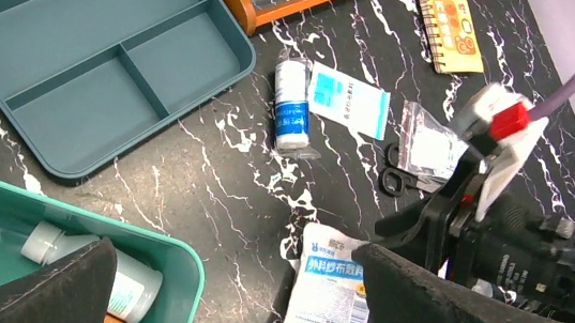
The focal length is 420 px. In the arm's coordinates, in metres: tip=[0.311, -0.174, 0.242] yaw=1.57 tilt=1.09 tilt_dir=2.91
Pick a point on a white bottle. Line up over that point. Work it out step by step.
White bottle: pixel (136, 288)
Going straight down, the gripper lands at: (142, 264)
Gap right in the image ≈ -0.005 m
Gap up in the image ≈ -0.017 m
Image right, in the arm's axes = (cos(yaw), sin(yaw)) = (cos(1.57), sin(1.57)) = (0.001, 1.000)
Image up, in the arm's axes = (-sin(yaw), cos(yaw)) = (-1.000, 0.001)
Move = gap right · image right + gap up · image up = -0.005 · (0.001, 1.000) + (-0.017) · (-1.000, 0.001) = (0.017, -0.005) m
Goal = tip + move = (0.311, -0.174) + (0.017, -0.005) = (0.328, -0.179) m
Distance to move = √(0.017² + (-0.005)²) = 0.018 m
Lined up before the move (within 0.02 m)? 0.018 < 0.02, so yes
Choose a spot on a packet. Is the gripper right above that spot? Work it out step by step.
Packet: pixel (327, 309)
Going straight down, the gripper lands at: (142, 264)
Gap right in the image ≈ 0.179 m
Gap up in the image ≈ -0.038 m
Image right, in the arm's axes = (cos(yaw), sin(yaw)) = (cos(1.57), sin(1.57)) = (0.001, 1.000)
Image up, in the arm's axes = (-sin(yaw), cos(yaw)) = (-1.000, 0.001)
Move = gap right · image right + gap up · image up = 0.179 · (0.001, 1.000) + (-0.038) · (-1.000, 0.001) = (0.038, 0.179) m
Goal = tip + move = (0.311, -0.174) + (0.038, 0.179) = (0.349, 0.005) m
Distance to move = √(0.038² + 0.179²) = 0.183 m
Lined up (within 0.02 m)? 0.183 ≥ 0.02, so no
